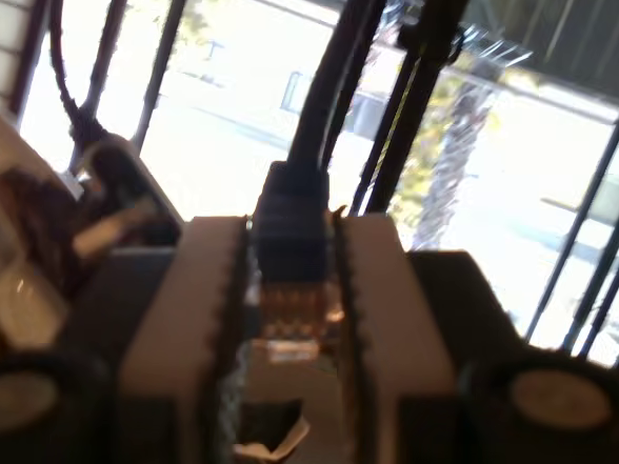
How far off is the spot at pixel x=511, y=4 from whoever took this picture?
Answer:
8.0 feet
How far does the spot at pixel x=19, y=16 lie from the point of view of this shot?
Answer:
9.4 feet
4.2 feet: is the spot at pixel x=511, y=215 farther than that from the camera?
Answer:
Yes
Along the optical axis, what's the offset from the spot at pixel x=210, y=338 to the spot at pixel x=242, y=89?
Answer:
8.3 feet
How far does the spot at pixel x=174, y=99 lie from the point of view of this shot?
Answer:
8.6 feet
